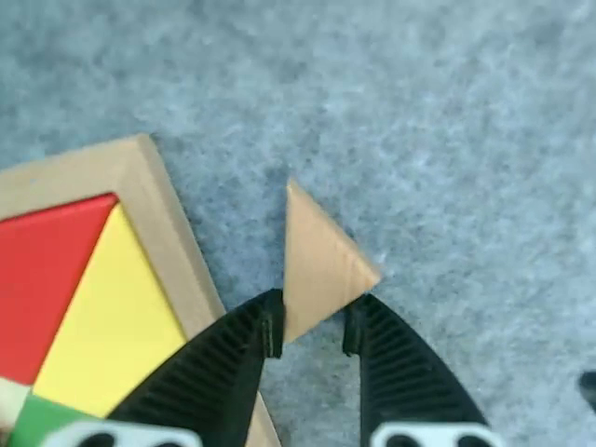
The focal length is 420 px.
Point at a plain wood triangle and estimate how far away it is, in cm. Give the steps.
Pixel: (328, 272)
Edges: (285, 260), (367, 260)
Size in the image = 367 − 285 = 82 px
True size ≈ 2.1 cm
Distance = focal length × true size ÷ size in the image = 420 × 2.1 ÷ 82 = 10.8 cm
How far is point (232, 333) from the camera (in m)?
0.101
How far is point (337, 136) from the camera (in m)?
0.099
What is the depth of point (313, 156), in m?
0.101
